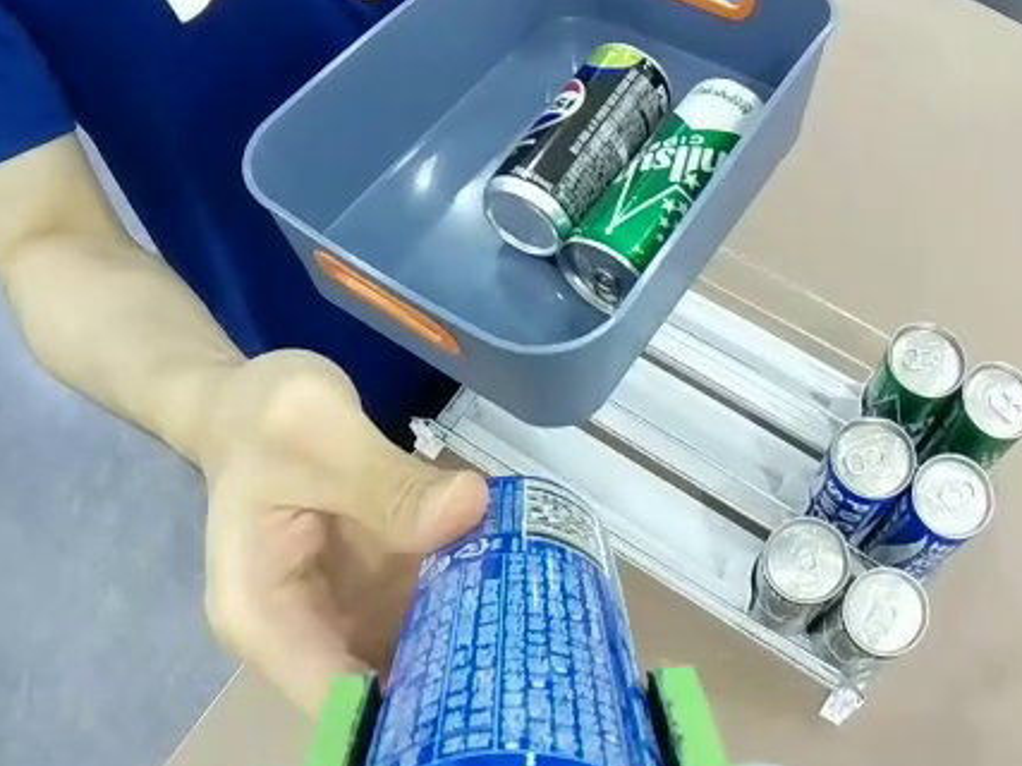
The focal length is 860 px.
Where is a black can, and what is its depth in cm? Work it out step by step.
Pixel: (606, 108)
Edges: (539, 118), (614, 178)
Apparent size = sqrt((614 - 539)^2 + (178 - 118)^2) = 96 px
Physical size: about 4.7 cm
Depth = focal length * physical size / apparent size = 860 * 4.7 / 96 = 42.1 cm
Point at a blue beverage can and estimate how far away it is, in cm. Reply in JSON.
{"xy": [941, 511], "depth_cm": 45.4}
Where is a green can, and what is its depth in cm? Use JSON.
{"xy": [618, 240], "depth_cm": 37.1}
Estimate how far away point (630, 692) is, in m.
0.127
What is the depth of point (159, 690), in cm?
154.5
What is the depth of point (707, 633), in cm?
58.9
